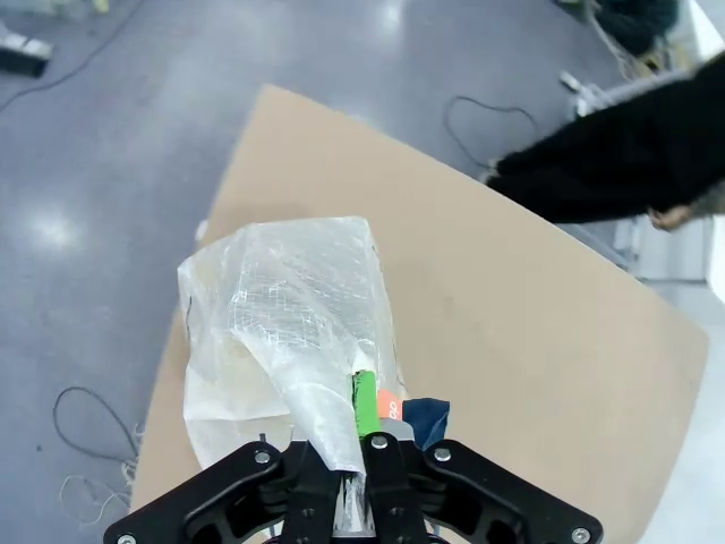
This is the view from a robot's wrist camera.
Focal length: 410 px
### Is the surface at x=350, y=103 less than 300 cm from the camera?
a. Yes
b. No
a.

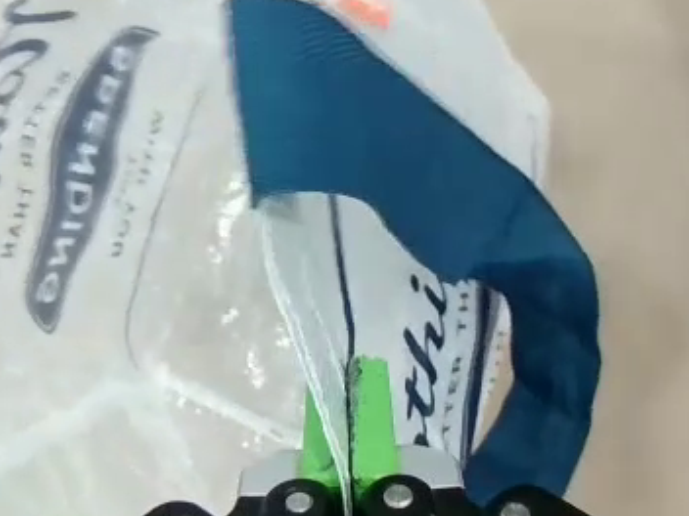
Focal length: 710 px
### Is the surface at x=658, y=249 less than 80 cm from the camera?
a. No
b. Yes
b.

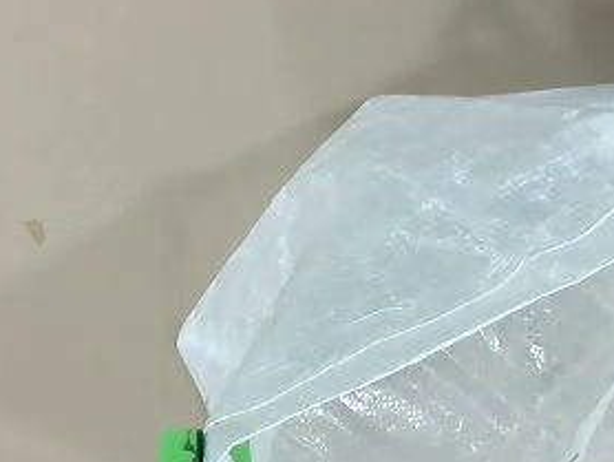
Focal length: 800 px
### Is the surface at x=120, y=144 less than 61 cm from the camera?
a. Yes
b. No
a.

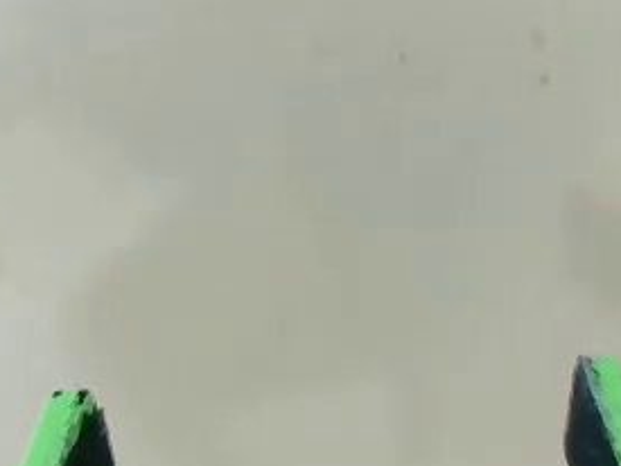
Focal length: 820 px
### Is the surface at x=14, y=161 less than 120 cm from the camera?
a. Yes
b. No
a.

